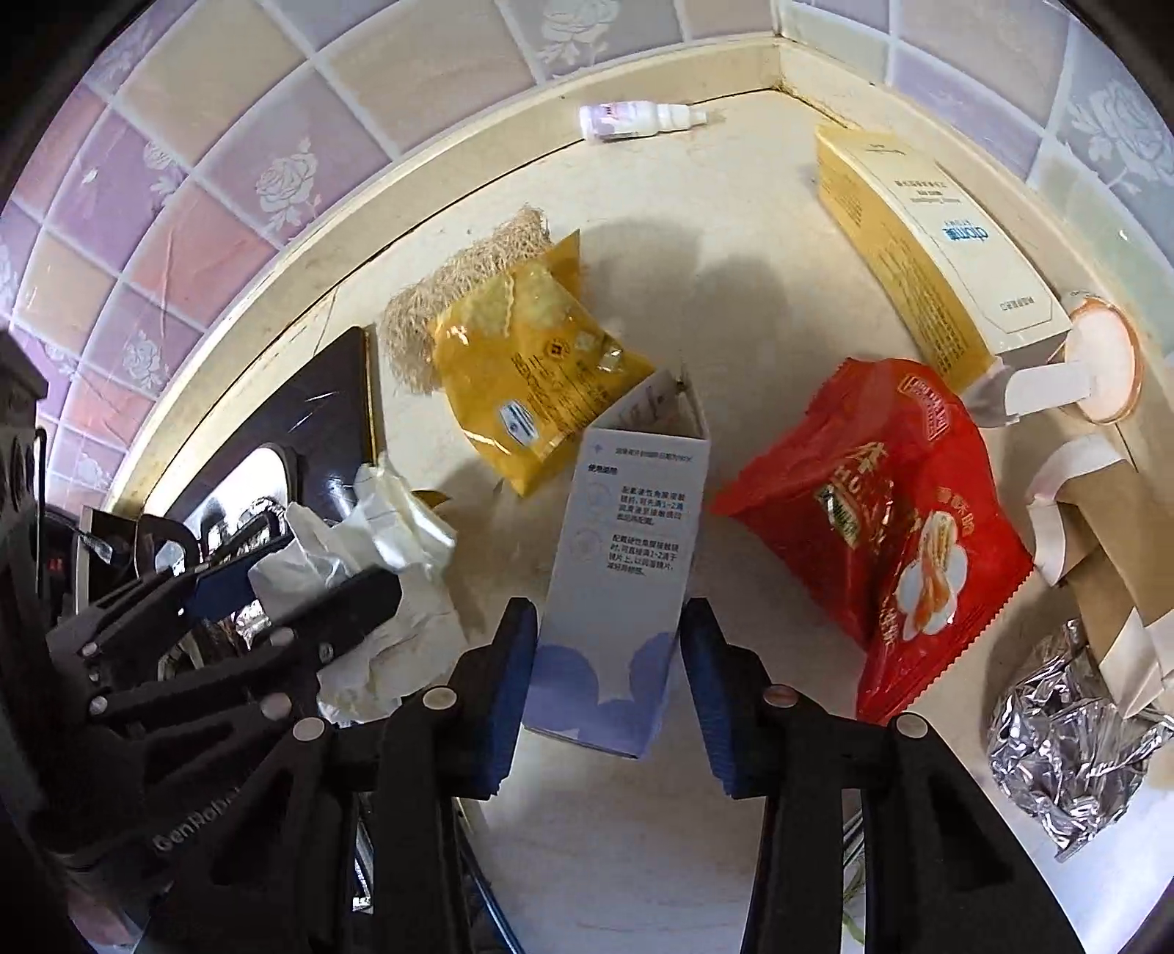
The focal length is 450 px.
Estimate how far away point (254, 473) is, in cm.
25.6
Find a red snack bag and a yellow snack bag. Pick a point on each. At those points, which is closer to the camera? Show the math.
Red snack bag: pixel (878, 505), depth ≈ 12.5 cm
Yellow snack bag: pixel (527, 369), depth ≈ 18.9 cm
Compare the depths: 12.5 < 18.9
Answer: red snack bag
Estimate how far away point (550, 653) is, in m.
0.117
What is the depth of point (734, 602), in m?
0.167
